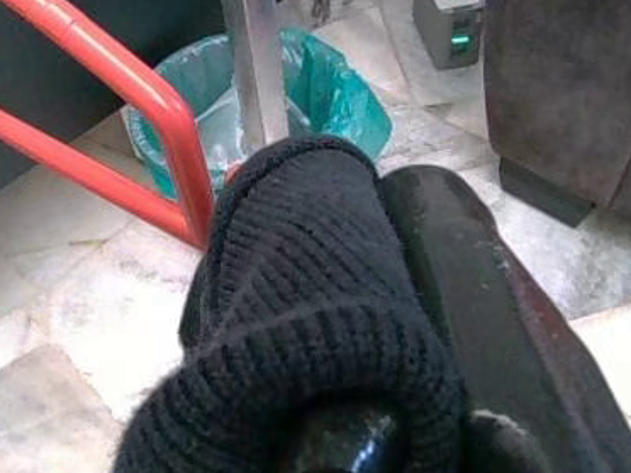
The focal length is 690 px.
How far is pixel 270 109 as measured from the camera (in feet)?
1.335

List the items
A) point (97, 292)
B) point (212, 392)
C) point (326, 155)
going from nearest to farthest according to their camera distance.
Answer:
point (212, 392), point (326, 155), point (97, 292)

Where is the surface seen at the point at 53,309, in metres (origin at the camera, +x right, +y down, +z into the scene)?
(-0.367, 0.102, 0.946)

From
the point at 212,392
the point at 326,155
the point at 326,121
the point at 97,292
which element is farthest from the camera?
the point at 97,292

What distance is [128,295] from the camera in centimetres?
95.2

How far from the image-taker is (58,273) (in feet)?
3.229

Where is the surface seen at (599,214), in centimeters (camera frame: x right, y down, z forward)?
(39.3, -3.2, 98.8)

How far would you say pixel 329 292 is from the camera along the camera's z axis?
6.4 centimetres

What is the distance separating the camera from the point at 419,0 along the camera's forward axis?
3.996 ft

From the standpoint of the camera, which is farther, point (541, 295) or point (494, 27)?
point (494, 27)

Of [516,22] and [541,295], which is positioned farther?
[516,22]

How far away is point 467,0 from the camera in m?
1.119

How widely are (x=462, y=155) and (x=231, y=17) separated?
75.8cm

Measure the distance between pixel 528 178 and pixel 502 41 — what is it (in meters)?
0.215

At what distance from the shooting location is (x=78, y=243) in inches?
39.94

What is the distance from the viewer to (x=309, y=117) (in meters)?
0.879

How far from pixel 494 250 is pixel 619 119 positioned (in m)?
0.783

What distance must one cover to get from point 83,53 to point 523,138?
86.4cm

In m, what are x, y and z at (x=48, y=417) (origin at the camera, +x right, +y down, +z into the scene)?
(-0.335, 0.228, 0.850)

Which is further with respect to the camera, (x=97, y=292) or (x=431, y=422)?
(x=97, y=292)

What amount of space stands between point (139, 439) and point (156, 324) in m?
0.888

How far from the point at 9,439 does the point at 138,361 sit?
0.595 feet

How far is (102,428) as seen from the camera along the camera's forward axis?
2.750ft
